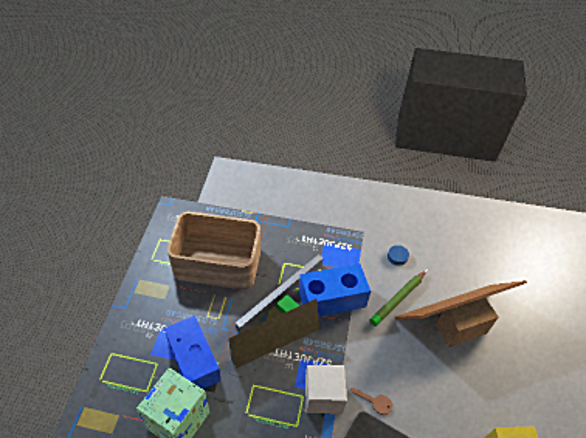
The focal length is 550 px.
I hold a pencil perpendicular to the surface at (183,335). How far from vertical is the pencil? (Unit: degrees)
Approx. 1°.
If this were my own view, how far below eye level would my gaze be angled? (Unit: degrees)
Approx. 51°.
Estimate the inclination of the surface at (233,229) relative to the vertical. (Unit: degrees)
Approx. 0°.
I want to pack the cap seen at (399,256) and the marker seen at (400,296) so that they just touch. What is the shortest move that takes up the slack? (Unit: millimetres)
Approx. 28mm.
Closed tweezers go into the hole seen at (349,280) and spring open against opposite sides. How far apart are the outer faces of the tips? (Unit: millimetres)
Approx. 25mm.
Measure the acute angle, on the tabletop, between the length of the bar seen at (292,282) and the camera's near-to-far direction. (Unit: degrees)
Approx. 42°.
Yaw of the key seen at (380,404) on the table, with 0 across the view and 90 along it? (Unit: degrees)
Approx. 28°.
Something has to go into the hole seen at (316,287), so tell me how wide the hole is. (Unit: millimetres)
Approx. 25mm.
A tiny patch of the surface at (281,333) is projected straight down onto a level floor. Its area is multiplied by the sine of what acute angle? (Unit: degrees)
Approx. 15°.
